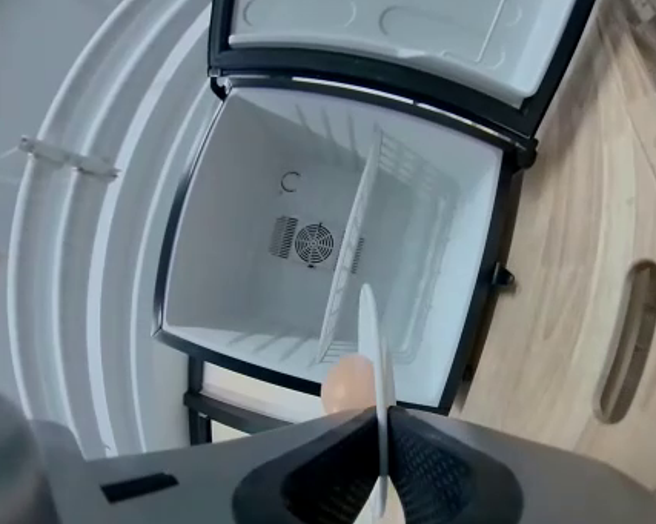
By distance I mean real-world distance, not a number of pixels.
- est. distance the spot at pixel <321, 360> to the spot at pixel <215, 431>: 54.0 inches
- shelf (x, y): <360, 258>
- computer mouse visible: N
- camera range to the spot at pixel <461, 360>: 9.8 inches
